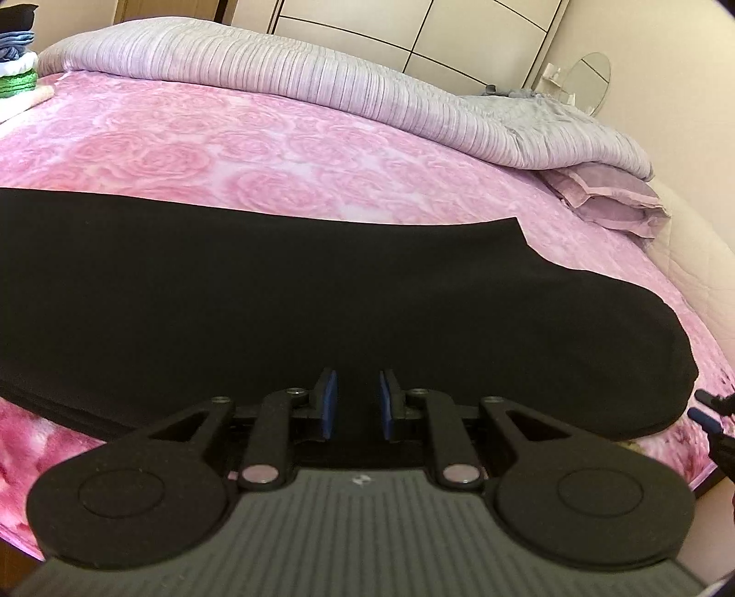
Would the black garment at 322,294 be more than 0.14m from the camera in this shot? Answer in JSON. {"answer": true}
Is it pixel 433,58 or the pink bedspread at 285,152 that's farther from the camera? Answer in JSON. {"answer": "pixel 433,58"}
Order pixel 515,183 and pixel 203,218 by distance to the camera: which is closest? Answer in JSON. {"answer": "pixel 203,218"}
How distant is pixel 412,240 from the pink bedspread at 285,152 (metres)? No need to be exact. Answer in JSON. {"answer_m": 0.25}
